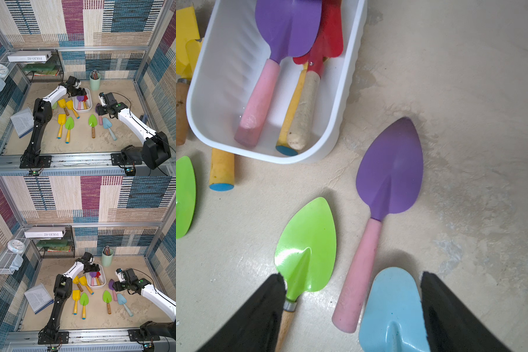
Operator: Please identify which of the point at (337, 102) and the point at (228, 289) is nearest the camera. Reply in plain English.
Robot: The closer one is the point at (337, 102).
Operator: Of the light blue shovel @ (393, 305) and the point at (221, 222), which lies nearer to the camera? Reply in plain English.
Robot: Pretty sure it's the light blue shovel @ (393, 305).
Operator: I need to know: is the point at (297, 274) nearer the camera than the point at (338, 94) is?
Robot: no
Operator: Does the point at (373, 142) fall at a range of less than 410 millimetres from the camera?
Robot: yes
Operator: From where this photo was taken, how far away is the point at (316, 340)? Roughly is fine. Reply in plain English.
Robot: It's roughly 229 millimetres from the lens.
